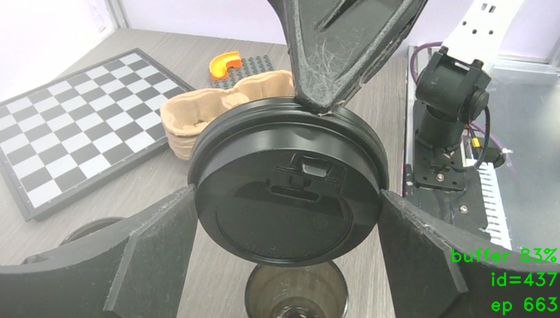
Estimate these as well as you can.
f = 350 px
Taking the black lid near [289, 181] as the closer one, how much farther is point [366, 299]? I'd say 252 millimetres.
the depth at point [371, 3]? I'd say 144 millimetres.
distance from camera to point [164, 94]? Point [164, 94] sits about 634 millimetres away.
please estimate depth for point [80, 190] I'd estimate 484 millimetres.
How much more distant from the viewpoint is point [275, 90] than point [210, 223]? It's 413 millimetres farther away.
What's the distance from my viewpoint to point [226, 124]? 130 millimetres.
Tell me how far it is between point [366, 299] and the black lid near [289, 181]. Looks like 306 millimetres.
